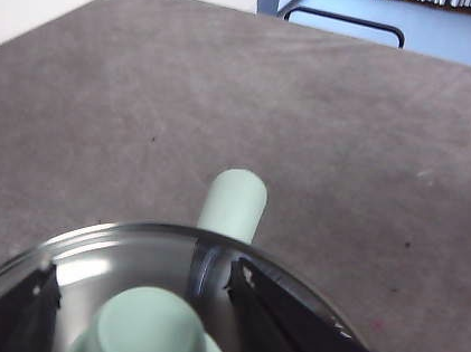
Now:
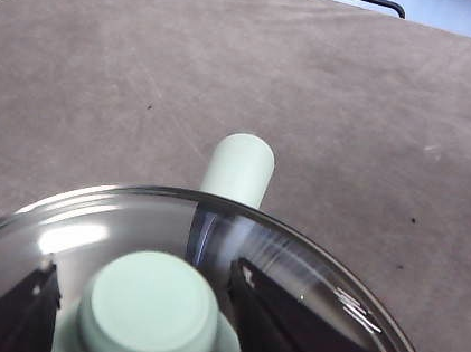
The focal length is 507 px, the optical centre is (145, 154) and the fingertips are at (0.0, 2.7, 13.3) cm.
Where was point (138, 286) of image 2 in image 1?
[138, 319]
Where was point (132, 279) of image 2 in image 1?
[131, 311]
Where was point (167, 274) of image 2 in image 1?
[161, 307]
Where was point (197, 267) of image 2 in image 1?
[194, 298]
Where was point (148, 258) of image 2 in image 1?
[145, 293]
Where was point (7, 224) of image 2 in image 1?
[22, 260]
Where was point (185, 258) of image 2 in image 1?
[182, 290]
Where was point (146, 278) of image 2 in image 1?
[143, 310]
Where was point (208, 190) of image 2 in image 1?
[205, 226]
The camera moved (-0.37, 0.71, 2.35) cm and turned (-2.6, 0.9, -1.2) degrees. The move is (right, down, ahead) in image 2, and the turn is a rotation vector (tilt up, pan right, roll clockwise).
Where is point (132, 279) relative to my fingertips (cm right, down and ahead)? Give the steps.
Same point in image 1: (131, 311)
Lens distortion: small
With the camera's turn undone = (131, 311) rotated by (2.6, -0.9, 1.2) degrees = (120, 286)
Disparity in x = 120 - 132 = -12 px
Pixels from centre = 120 - 145 = -25 px
Depth = (focal length * move right - pixels from centre * move ahead) / disparity = (507 * (-0.37) - (-25) * 2.35) / (-12) = (-187.59 - (-58.75)) / (-12) = -128.84 / (-12) = 10.7 cm
Right of the camera = (x - centre x) * depth / focal length = (132 - 145) * 10.7 / 507 = -0.3 cm
Down from the camera = (y - centre y) * depth / focal length = (279 - 154) * 10.7 / 507 = 2.6 cm
Offset = (right, down, depth) - fingertips = (-0.3, 2.6, 10.7) - (0.0, 2.7, 13.3) = (-0.3, -0.1, -2.6) cm
Is that point where the fingertips would close? yes
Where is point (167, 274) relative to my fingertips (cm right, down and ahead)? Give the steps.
Same point in image 1: (161, 307)
Lens distortion: small
With the camera's turn undone = (161, 307) rotated by (2.6, -0.9, 1.2) degrees = (150, 282)
Disparity in x = 150 - 167 = -17 px
Pixels from centre = 150 - 145 = 5 px
Depth = (focal length * move right - pixels from centre * move ahead) / disparity = (507 * (-0.37) - 5 * 2.35) / (-17) = (-187.59 - 11.75) / (-17) = -199.34 / (-17) = 11.7 cm
Right of the camera = (x - centre x) * depth / focal length = (167 - 145) * 11.7 / 507 = 0.5 cm
Down from the camera = (y - centre y) * depth / focal length = (274 - 154) * 11.7 / 507 = 2.8 cm
Offset = (right, down, depth) - fingertips = (0.5, 2.8, 11.7) - (0.0, 2.7, 13.3) = (0.5, 0.1, -1.6) cm
Is that point where the fingertips would close? yes
